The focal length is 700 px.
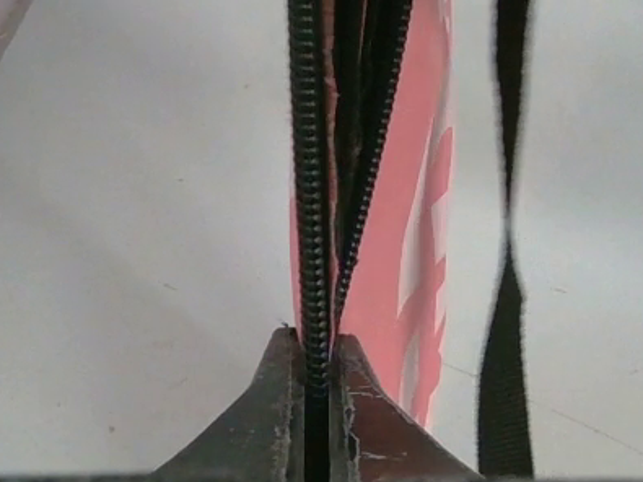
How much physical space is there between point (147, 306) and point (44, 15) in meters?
0.266

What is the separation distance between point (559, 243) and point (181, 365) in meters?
0.260

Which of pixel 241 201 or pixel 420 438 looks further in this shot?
pixel 241 201

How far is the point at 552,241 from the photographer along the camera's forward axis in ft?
1.399

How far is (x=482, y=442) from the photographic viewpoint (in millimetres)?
413

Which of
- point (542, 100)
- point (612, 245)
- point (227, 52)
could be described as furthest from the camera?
point (227, 52)

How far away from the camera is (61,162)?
1.748 feet

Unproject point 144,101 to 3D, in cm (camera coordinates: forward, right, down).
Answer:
(52.7, -13.2, -10.4)

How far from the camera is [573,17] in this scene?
0.453 meters

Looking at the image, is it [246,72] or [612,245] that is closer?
[612,245]

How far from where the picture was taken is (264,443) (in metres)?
0.086

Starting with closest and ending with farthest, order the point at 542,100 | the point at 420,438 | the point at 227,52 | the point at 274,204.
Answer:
the point at 420,438 < the point at 542,100 < the point at 274,204 < the point at 227,52

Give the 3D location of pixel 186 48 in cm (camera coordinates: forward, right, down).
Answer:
(52.7, -10.1, -14.3)

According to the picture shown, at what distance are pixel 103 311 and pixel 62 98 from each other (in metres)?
0.172

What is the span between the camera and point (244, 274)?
0.477 meters

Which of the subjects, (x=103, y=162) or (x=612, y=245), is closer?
(x=612, y=245)

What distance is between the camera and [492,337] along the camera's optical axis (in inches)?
16.69

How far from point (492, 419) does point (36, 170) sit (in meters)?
0.377

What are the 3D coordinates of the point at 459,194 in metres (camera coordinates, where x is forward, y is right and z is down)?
(0.448, 0.089, -0.029)

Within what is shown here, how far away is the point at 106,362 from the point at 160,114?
0.184 metres

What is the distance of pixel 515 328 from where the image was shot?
0.422 metres

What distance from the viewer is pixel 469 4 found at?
1.551ft

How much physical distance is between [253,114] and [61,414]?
9.93 inches
